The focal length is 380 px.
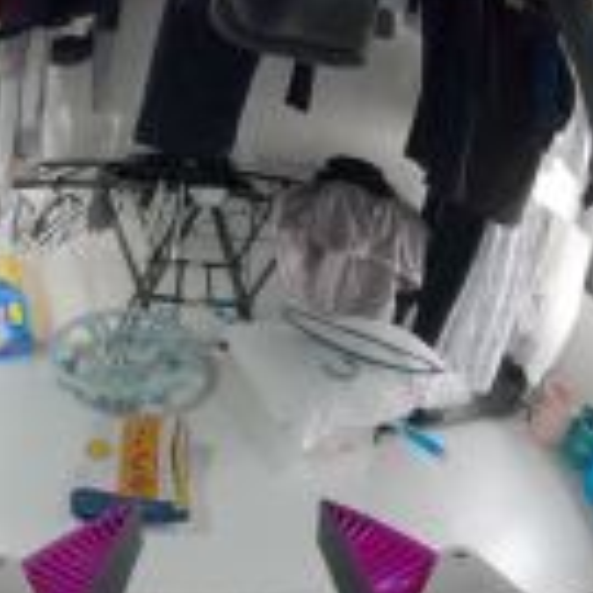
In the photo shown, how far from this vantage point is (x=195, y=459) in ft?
1.952

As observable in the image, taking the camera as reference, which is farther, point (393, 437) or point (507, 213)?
point (393, 437)

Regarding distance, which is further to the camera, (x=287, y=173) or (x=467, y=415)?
(x=467, y=415)

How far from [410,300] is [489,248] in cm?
47.8

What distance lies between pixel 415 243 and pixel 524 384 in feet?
6.767

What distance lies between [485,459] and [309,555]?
2059 millimetres

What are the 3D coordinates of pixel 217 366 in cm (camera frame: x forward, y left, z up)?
(85.9, 18.0, -16.0)

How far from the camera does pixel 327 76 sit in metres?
1.670

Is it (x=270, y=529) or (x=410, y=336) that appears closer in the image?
(x=270, y=529)

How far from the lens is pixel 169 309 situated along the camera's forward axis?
1476mm

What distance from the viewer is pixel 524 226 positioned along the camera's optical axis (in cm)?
165.9

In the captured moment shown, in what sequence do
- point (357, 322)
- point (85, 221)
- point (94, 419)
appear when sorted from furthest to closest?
point (85, 221) → point (357, 322) → point (94, 419)

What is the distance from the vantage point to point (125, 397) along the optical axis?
2.045 ft

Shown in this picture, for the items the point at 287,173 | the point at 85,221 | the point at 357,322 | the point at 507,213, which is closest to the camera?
the point at 357,322

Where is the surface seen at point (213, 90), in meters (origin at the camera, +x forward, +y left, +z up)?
(0.460, 0.098, 0.286)

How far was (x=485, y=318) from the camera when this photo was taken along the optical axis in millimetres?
1813

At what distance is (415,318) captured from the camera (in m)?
1.690

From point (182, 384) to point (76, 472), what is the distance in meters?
0.314

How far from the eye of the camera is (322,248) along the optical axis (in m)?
1.347

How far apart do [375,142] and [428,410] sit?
1614 mm

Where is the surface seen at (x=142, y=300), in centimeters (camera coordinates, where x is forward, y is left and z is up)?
(136.8, 57.3, -0.5)

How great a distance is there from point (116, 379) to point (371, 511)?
1365 millimetres

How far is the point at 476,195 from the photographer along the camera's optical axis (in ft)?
4.126
